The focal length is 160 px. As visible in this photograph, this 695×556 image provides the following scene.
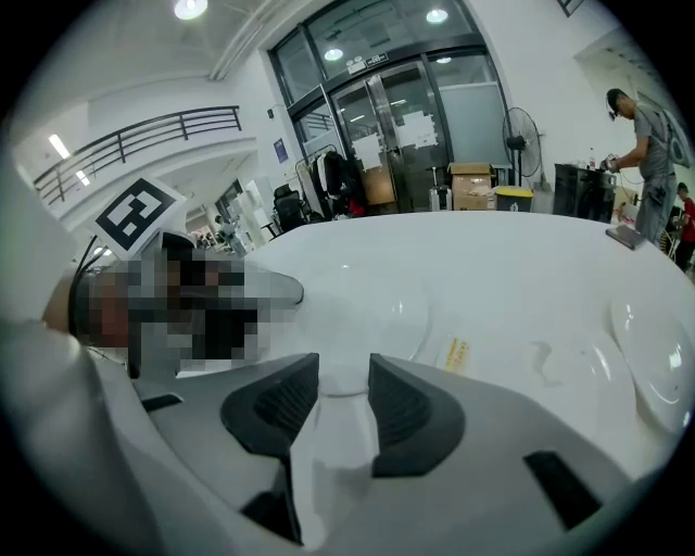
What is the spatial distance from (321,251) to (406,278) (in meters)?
0.224

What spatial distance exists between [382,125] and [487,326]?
3.147 metres

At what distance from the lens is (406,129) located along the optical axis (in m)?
1.934

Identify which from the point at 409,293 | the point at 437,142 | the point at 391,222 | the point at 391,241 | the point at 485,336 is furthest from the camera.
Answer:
the point at 437,142

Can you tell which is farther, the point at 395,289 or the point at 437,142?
the point at 437,142

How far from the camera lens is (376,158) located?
2.432 metres

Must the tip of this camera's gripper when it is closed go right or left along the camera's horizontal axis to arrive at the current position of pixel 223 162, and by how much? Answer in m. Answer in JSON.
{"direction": "left", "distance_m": 2.929}

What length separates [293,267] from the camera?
33.9 cm

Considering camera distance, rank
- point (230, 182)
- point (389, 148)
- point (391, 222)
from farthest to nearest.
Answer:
point (230, 182), point (389, 148), point (391, 222)

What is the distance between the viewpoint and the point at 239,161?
11.066 feet

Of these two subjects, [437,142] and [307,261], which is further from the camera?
[437,142]

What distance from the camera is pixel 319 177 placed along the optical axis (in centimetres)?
246.6

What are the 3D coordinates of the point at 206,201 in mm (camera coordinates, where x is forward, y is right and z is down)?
(4353, -4824, -2550)

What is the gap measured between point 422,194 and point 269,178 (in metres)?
3.398

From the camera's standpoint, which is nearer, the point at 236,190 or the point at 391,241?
the point at 391,241

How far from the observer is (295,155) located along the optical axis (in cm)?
279.8

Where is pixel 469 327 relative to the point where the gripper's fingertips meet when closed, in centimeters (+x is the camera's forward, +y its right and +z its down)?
(1.2, 11.3, -0.8)

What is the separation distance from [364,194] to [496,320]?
3255 mm

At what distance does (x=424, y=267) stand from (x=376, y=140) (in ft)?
9.979

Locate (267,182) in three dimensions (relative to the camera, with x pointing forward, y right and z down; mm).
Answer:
(3467, -1928, -2253)

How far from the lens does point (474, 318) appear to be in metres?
0.123

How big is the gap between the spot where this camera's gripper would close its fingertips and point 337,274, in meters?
0.166

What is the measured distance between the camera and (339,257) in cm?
31.4

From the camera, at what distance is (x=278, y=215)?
2501 mm

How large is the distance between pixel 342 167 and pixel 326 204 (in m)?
1.137

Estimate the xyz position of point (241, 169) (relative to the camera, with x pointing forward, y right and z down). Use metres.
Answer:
(3.679, -2.958, -2.967)
